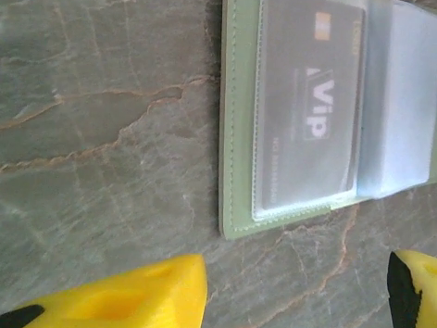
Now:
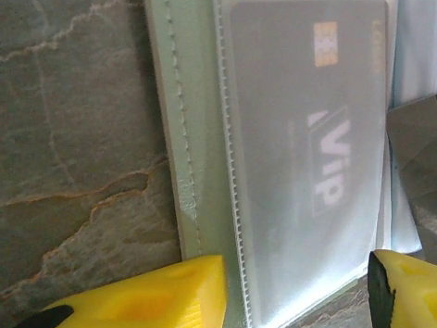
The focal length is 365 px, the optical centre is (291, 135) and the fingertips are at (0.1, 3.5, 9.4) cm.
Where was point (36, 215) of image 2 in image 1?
[118, 102]
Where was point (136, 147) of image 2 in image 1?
[177, 69]
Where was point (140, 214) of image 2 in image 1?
[176, 115]
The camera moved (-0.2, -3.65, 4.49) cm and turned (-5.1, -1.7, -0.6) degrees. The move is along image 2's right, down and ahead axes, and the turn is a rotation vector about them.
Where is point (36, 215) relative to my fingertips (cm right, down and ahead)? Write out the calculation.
Same point in image 1: (118, 102)
Lens distortion: small
Corrected for the turn = (118, 102) rotated by (5.1, 1.7, 0.6) degrees = (130, 68)
Parallax in y = 68 - 215 = -147 px
Pixels from centre = 68 - 135 = -67 px
Depth = (focal length * move down - pixels from centre * move ahead) / parallax = (365 * (-3.65) - (-67) * 4.49) / (-147) = (-1332.25 - (-300.83)) / (-147) = -1031.42 / (-147) = 7.0 cm
Right of the camera = (x - centre x) * depth / focal length = (36 - 291) * 7.0 / 365 = -4.9 cm
Down from the camera = (y - centre y) * depth / focal length = (215 - 135) * 7.0 / 365 = 1.5 cm
From the fingertips = (right, down, depth) - fingertips = (-4.9, 1.5, 7.0) - (0.1, 3.5, 9.4) = (-5.0, -2.0, -2.4) cm
Between the fingers? no
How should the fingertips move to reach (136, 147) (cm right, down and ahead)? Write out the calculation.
Same point in image 1: (177, 69)
Lens distortion: small
Corrected for the turn = (177, 69) rotated by (5.1, 1.7, 0.6) degrees = (187, 34)
Parallax in y = 34 - 147 = -113 px
Pixels from centre = 34 - 135 = -101 px
Depth = (focal length * move down - pixels from centre * move ahead) / parallax = (365 * (-3.65) - (-101) * 4.49) / (-113) = (-1332.25 - (-453.49)) / (-113) = -878.76 / (-113) = 7.8 cm
Right of the camera = (x - centre x) * depth / focal length = (136 - 291) * 7.8 / 365 = -3.3 cm
Down from the camera = (y - centre y) * depth / focal length = (147 - 135) * 7.8 / 365 = 0.3 cm
From the fingertips = (right, down, depth) - fingertips = (-3.3, 0.3, 7.8) - (0.1, 3.5, 9.4) = (-3.4, -3.2, -1.6) cm
Between the fingers? no
